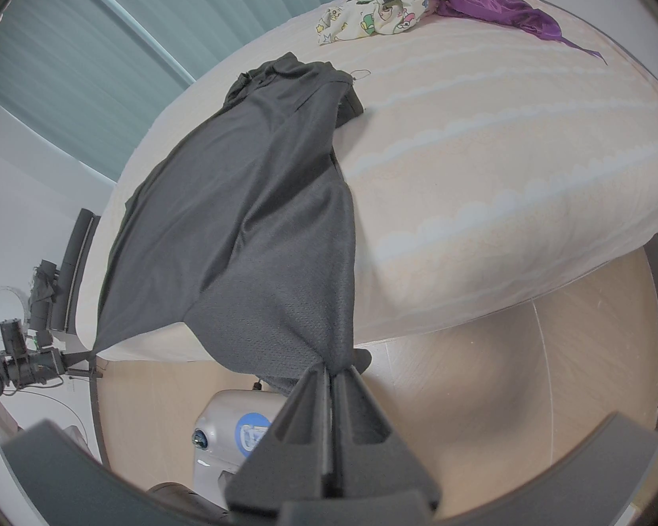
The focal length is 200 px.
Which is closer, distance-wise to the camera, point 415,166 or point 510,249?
point 510,249

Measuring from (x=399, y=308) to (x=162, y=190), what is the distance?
0.418 metres

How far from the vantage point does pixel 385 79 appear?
0.627 feet

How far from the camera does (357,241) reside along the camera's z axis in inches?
5.57

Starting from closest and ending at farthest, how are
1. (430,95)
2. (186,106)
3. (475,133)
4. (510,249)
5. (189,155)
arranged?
1. (510,249)
2. (475,133)
3. (430,95)
4. (189,155)
5. (186,106)

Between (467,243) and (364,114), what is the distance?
0.164m

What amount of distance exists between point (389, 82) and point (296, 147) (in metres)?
0.153

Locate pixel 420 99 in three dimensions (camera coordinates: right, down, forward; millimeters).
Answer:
(93, -164, 162)

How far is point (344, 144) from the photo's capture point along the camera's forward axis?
0.176 m

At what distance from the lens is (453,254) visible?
0.385ft

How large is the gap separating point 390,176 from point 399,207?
29mm

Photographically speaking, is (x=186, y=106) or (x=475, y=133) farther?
(x=186, y=106)

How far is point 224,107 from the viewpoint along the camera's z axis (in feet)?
1.048

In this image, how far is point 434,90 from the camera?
0.159m

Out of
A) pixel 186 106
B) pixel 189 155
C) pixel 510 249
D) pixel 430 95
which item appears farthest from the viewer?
pixel 186 106

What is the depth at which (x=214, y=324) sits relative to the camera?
0.496 feet

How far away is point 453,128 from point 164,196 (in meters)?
0.416

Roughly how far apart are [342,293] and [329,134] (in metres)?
0.137

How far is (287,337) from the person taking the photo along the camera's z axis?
12.2 centimetres

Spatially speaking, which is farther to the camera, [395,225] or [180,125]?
[180,125]

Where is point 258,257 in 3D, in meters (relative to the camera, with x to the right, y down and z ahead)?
(-0.055, -0.004, 0.155)

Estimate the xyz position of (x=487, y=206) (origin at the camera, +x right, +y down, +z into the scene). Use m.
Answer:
(0.106, -0.037, 0.114)

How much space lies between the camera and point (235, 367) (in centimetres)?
13.6
